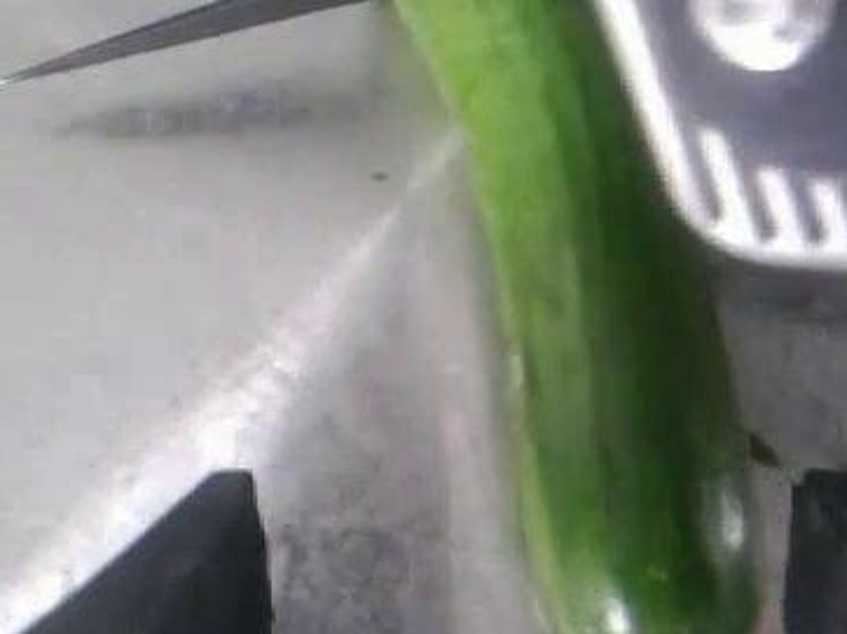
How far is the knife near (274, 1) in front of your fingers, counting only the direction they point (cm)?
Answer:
Close to 6.5 cm.
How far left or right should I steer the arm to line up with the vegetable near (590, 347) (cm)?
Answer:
0.6 cm right, roughly.
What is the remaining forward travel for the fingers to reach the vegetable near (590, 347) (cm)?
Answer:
0.9 cm from the fingertips.
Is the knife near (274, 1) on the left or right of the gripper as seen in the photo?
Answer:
Pretty sure it's left.
